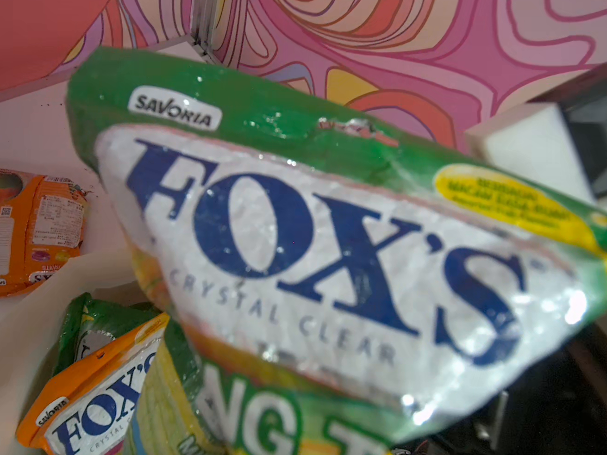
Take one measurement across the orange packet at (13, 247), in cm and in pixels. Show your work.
Actual size ≈ 14.4 cm
Edge pixels: (6, 296), (25, 172)
Size in the image = √((25 − 6)² + (296 − 172)²) = 125 px
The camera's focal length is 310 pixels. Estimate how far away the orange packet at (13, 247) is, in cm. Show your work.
Distance = focal length × actual size / size in the image = 310 × 14.4 / 125 = 35.7 cm
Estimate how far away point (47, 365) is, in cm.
21.6
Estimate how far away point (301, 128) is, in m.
0.07
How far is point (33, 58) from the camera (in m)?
0.48
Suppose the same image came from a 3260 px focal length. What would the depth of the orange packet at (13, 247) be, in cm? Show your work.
Distance = focal length × actual size / size in the image = 3260 × 14.4 / 125 = 375.6 cm
